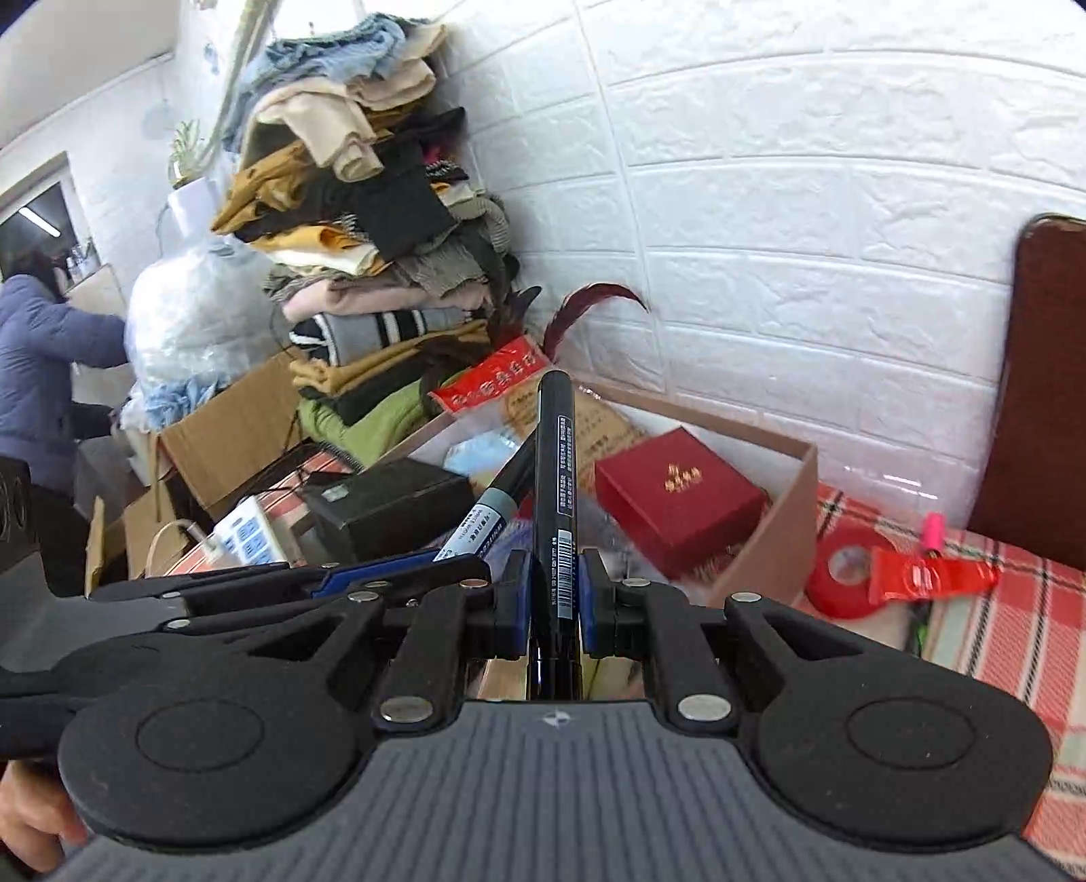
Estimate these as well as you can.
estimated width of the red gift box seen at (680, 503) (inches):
2.9
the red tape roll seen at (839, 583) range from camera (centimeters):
30.8
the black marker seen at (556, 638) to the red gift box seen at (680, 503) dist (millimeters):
171
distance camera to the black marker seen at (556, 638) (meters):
0.118
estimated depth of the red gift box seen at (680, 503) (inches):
10.8
